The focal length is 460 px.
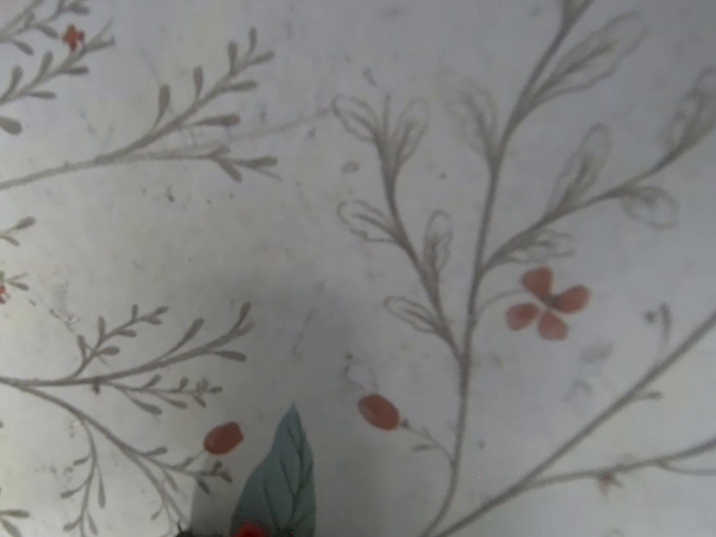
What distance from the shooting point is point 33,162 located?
7.7 centimetres

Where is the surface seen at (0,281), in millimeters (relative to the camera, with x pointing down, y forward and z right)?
(2, 79, -72)

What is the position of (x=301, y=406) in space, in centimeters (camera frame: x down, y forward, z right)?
(2.5, 8.7, -1.1)

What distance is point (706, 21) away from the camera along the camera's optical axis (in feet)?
0.280

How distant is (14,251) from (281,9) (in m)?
0.066

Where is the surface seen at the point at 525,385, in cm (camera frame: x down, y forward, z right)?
(1.9, 9.0, 2.8)

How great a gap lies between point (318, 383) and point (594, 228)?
0.051 metres

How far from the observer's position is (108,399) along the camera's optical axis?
0.084 m

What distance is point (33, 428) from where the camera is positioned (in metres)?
0.083

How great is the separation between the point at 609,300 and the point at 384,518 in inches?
2.10

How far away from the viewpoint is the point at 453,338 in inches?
3.47

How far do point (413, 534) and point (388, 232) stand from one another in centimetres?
5.5

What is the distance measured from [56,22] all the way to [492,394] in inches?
3.95

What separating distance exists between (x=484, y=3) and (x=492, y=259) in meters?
0.038

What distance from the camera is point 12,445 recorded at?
3.27 inches

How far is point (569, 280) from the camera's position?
3.49 inches

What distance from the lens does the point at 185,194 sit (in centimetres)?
8.1

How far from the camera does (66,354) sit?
82 millimetres
